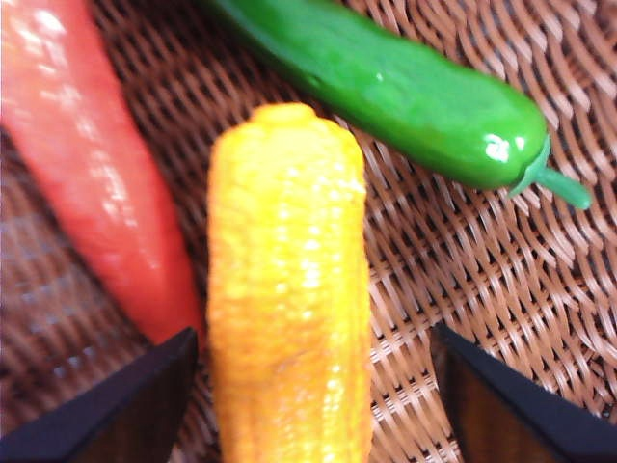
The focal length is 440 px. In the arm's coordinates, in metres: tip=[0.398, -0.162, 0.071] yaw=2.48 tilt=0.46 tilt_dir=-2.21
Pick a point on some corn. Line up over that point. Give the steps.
Corn: pixel (288, 289)
Where the gripper would land: (319, 337)
Error right in the picture ~ -0.008 m
Error up in the picture ~ 0.014 m
Picture right, in the arm's axes = (cos(yaw), sin(yaw)) = (cos(2.48), sin(2.48)) = (-0.789, 0.614)
Picture up, in the arm's axes = (-sin(yaw), cos(yaw)) = (-0.614, -0.789)
Move = error right * picture right + error up * picture up = -0.008 * (-0.789, 0.614) + 0.014 * (-0.614, -0.789) = (-0.002, -0.016) m
Target = tip + move = (0.398, -0.162) + (-0.002, -0.016) = (0.396, -0.178) m
Distance to move = sqrt((-0.002)**2 + (-0.016)**2) = 0.016 m
Lined up before moving (within 0.02 m)? 0.016 < 0.02, so yes
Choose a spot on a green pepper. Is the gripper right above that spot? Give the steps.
Green pepper: pixel (404, 87)
Where the gripper would land: (319, 337)
Error right in the picture ~ 0.026 m
Error up in the picture ~ 0.075 m
Picture right, in the arm's axes = (cos(yaw), sin(yaw)) = (cos(2.48), sin(2.48)) = (-0.789, 0.614)
Picture up, in the arm's axes = (-sin(yaw), cos(yaw)) = (-0.614, -0.789)
Move = error right * picture right + error up * picture up = 0.026 * (-0.789, 0.614) + 0.075 * (-0.614, -0.789) = (-0.067, -0.043) m
Target = tip + move = (0.398, -0.162) + (-0.067, -0.043) = (0.331, -0.205) m
Distance to move = sqrt((-0.067)**2 + (-0.043)**2) = 0.080 m
Lined up (within 0.02 m)? 0.080 >= 0.02, so no
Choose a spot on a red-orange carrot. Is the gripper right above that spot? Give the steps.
Red-orange carrot: pixel (87, 183)
Where the gripper would land: (319, 337)
Error right in the picture ~ -0.067 m
Error up in the picture ~ 0.044 m
Picture right, in the arm's axes = (cos(yaw), sin(yaw)) = (cos(2.48), sin(2.48)) = (-0.789, 0.614)
Picture up, in the arm's axes = (-sin(yaw), cos(yaw)) = (-0.614, -0.789)
Move = error right * picture right + error up * picture up = -0.067 * (-0.789, 0.614) + 0.044 * (-0.614, -0.789) = (0.026, -0.076) m
Target = tip + move = (0.398, -0.162) + (0.026, -0.076) = (0.424, -0.238) m
Distance to move = sqrt(0.026**2 + (-0.076)**2) = 0.080 m
Lined up (within 0.02 m)? 0.080 >= 0.02, so no
